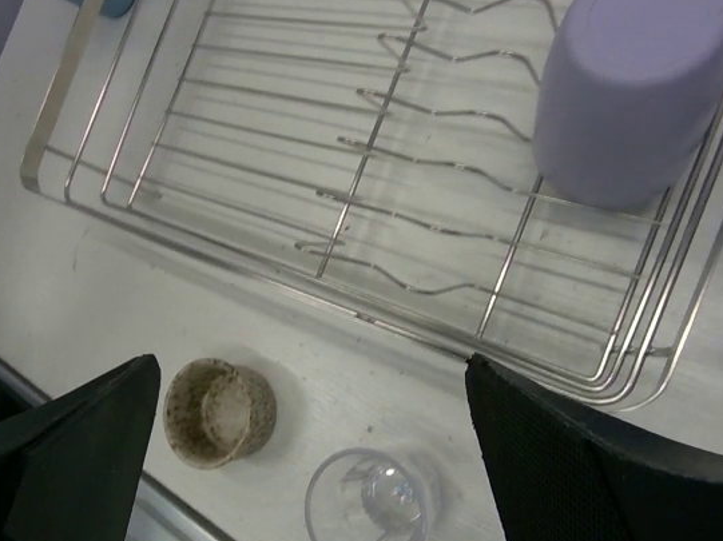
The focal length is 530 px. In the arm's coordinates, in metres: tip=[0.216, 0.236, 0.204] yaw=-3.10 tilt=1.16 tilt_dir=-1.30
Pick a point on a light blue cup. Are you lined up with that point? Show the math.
Light blue cup: pixel (638, 68)
Going straight down, the gripper lands at: (460, 386)
Error right in the image ≈ 0.097 m
Error up in the image ≈ 0.100 m
Image right, in the arm's axes = (cos(yaw), sin(yaw)) = (cos(-3.10), sin(-3.10)) = (-0.999, -0.042)
Image up, in the arm's axes = (-sin(yaw), cos(yaw)) = (0.042, -0.999)
Move = error right · image right + error up · image up = 0.097 · (-0.999, -0.042) + 0.100 · (0.042, -0.999) = (-0.093, -0.104) m
New position = tip + move = (0.216, 0.236) + (-0.093, -0.104) = (0.123, 0.132) m
Distance to move = √((-0.093)² + (-0.104)²) = 0.140 m
Lined up (within 0.02 m)? 0.140 ≥ 0.02, so no
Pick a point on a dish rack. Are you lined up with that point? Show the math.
Dish rack: pixel (310, 128)
Going straight down, the gripper lands at: (460, 386)
Error right in the image ≈ -0.098 m
Error up in the image ≈ 0.193 m
Image right, in the arm's axes = (cos(yaw), sin(yaw)) = (cos(-3.10), sin(-3.10)) = (-0.999, -0.042)
Image up, in the arm's axes = (-sin(yaw), cos(yaw)) = (0.042, -0.999)
Move = error right · image right + error up · image up = -0.098 · (-0.999, -0.042) + 0.193 · (0.042, -0.999) = (0.106, -0.189) m
New position = tip + move = (0.216, 0.236) + (0.106, -0.189) = (0.322, 0.047) m
Distance to move = √(0.106² + (-0.189)²) = 0.217 m
Lined up (within 0.02 m)? 0.217 ≥ 0.02, so no
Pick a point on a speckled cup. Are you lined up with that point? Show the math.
Speckled cup: pixel (218, 404)
Going straight down, the gripper lands at: (460, 386)
Error right in the image ≈ -0.173 m
Error up in the image ≈ -0.010 m
Image right, in the arm's axes = (cos(yaw), sin(yaw)) = (cos(-3.10), sin(-3.10)) = (-0.999, -0.042)
Image up, in the arm's axes = (-sin(yaw), cos(yaw)) = (0.042, -0.999)
Move = error right · image right + error up · image up = -0.173 · (-0.999, -0.042) + (-0.010) · (0.042, -0.999) = (0.172, 0.017) m
New position = tip + move = (0.216, 0.236) + (0.172, 0.017) = (0.388, 0.253) m
Distance to move = √(0.172² + 0.017²) = 0.173 m
Lined up (within 0.02 m)? 0.173 ≥ 0.02, so no
